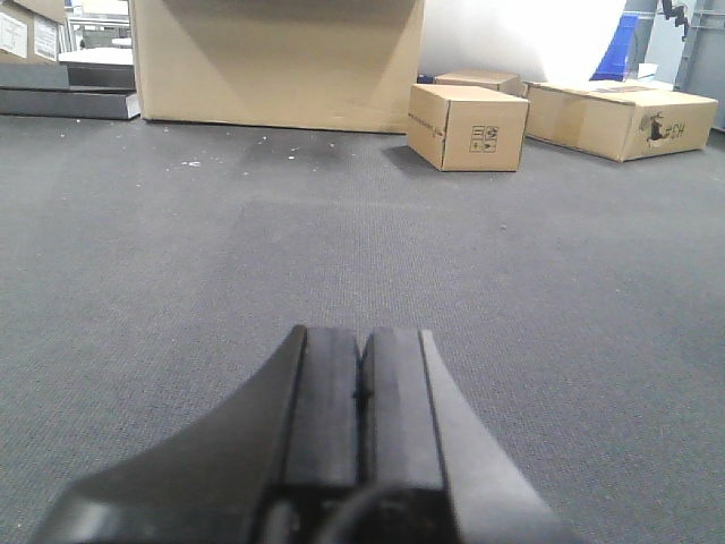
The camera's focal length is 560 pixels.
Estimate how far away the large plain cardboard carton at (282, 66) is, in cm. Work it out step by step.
Actual size ≈ 44.0 cm
Endpoints: (136, 66), (417, 66)
Apparent size = 417 - 136 = 281 px
Distance = focal length · actual size / apparent size = 560 · 44.0 / 281 = 87.7 cm
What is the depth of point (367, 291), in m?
0.434
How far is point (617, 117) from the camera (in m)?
0.841
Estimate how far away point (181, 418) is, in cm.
29.6
